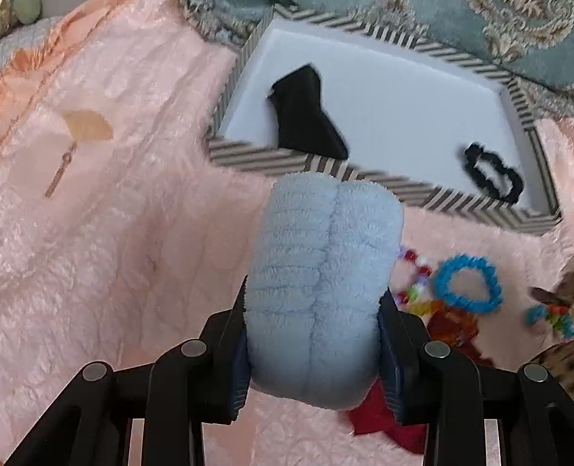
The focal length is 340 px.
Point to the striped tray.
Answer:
[372,178]

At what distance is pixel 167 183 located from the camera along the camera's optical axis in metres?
0.233

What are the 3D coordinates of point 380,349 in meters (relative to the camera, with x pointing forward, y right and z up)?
(0.094, 0.027, -0.035)

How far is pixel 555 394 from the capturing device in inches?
2.09

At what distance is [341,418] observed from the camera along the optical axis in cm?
18.4

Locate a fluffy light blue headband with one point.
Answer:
[323,281]

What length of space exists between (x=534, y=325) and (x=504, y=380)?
0.223 metres

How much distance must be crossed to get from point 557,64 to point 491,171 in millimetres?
280

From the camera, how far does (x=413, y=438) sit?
0.163 metres

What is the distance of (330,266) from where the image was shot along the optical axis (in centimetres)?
9.8

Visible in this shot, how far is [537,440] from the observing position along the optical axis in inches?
1.72

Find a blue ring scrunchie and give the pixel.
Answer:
(468,281)

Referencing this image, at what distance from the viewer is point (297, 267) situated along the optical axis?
99mm

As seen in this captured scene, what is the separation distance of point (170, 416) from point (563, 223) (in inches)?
14.77

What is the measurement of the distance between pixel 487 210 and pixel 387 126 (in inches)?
5.00

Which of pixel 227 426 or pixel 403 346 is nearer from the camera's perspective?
pixel 403 346

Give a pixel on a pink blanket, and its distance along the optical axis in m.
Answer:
(99, 232), 0.194 m

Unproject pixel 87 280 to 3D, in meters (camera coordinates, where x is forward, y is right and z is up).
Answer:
(0.179, -0.122, -0.031)

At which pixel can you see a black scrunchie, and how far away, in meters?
[493, 172], 0.296 meters

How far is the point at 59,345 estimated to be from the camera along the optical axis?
16.1cm

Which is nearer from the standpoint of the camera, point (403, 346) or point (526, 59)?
point (403, 346)

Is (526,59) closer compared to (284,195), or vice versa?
(284,195)
